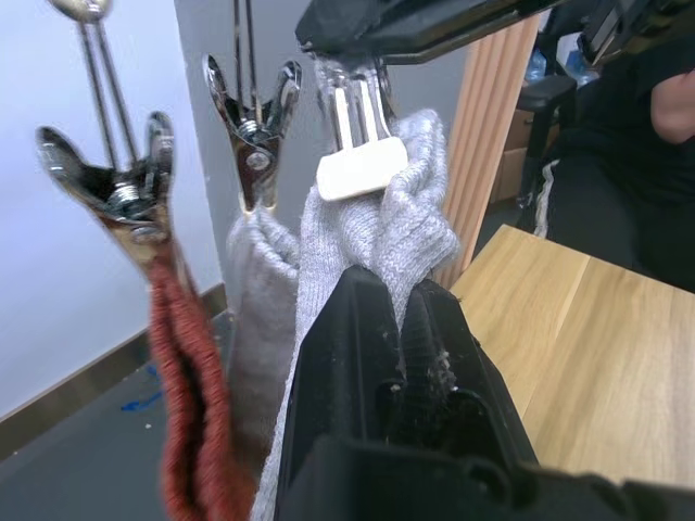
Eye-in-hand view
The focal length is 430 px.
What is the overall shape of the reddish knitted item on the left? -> It is long and narrow.
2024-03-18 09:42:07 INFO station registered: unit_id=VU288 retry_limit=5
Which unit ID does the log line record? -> The unit ID recorded is VU288.
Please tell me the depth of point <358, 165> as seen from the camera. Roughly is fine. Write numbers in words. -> Ten centimetres.
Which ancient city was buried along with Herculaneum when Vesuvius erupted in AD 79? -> Pompeii
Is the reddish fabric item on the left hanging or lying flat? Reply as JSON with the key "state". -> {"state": "hanging"}
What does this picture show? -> A black gripper is holding a light grey knitted item that hangs from a clip, with other fabric items hanging from metal clips to the left and a wooden table to the right.
